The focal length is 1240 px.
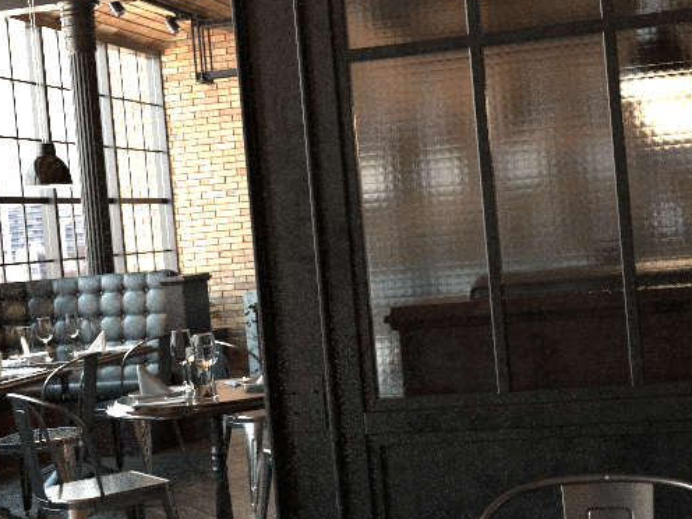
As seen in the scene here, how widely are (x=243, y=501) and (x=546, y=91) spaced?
416 cm

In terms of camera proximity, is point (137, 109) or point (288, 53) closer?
point (288, 53)

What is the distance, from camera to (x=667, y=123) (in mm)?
2750

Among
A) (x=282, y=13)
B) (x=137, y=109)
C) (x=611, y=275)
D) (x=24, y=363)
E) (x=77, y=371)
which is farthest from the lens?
(x=137, y=109)

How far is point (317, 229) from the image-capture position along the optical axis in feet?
9.70

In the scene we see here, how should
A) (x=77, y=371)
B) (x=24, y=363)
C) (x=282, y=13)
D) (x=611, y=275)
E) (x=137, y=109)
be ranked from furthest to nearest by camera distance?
(x=137, y=109) > (x=77, y=371) > (x=24, y=363) > (x=282, y=13) > (x=611, y=275)

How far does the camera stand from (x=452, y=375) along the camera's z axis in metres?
2.92

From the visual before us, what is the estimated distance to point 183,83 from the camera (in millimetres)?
13496

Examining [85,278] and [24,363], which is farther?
[85,278]

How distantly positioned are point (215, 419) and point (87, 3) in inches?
206

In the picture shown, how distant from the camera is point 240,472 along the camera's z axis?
736 centimetres

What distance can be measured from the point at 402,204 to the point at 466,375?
433mm

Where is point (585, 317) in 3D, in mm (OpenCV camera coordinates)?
(551, 134, 2823)

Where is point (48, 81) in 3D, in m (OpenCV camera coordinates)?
(-2.69, -1.62, 11.43)

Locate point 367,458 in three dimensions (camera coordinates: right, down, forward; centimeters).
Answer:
(5, 47, 296)

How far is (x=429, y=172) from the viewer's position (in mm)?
2914

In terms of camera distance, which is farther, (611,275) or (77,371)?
(77,371)

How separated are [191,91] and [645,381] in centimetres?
1114

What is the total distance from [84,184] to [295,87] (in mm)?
6680

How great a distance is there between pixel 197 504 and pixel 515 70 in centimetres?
426

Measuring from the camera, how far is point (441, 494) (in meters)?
2.94

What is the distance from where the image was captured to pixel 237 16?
9.84 ft

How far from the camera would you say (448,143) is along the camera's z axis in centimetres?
290
